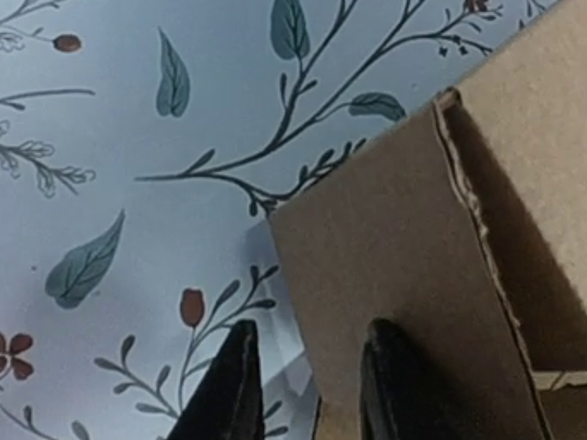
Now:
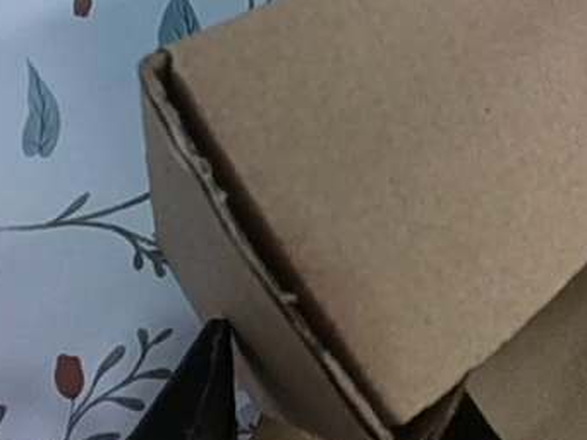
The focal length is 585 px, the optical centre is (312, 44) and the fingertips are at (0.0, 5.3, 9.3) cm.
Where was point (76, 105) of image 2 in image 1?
[203, 73]
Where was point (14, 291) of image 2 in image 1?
[146, 233]
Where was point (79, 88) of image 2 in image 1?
[205, 58]
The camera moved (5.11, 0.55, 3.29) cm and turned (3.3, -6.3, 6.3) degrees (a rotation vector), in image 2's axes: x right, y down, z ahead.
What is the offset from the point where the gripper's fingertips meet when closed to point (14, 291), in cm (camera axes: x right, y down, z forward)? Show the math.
In image 1: (146, 233)
Lens distortion: too large to triangulate
Depth by eye ~ 12.4 cm
Right of the camera ~ -7.4 cm
Down from the camera ~ 6.1 cm
From the fingertips = (right, down, depth) - fingertips = (-7.4, 6.1, 12.4) - (0.0, 5.3, 9.3) = (-7.4, 0.8, 3.1) cm
Is that point where the fingertips would close? no
